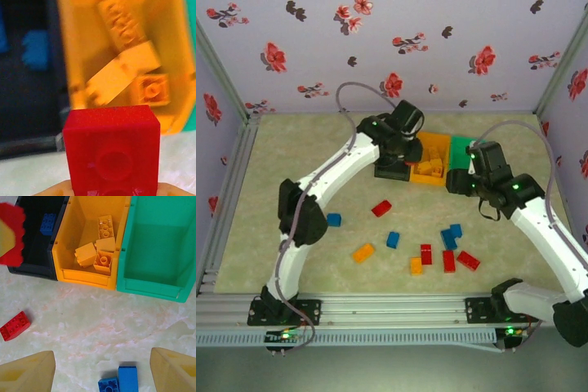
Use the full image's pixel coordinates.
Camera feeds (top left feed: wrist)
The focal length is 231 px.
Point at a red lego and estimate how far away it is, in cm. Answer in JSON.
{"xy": [112, 168], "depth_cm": 7.6}
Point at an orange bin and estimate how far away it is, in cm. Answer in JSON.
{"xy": [72, 38], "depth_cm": 19.6}
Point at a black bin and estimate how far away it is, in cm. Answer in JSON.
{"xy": [1, 150], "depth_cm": 21.3}
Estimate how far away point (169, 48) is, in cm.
24.7
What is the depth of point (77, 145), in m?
0.07
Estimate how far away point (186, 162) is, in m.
0.30
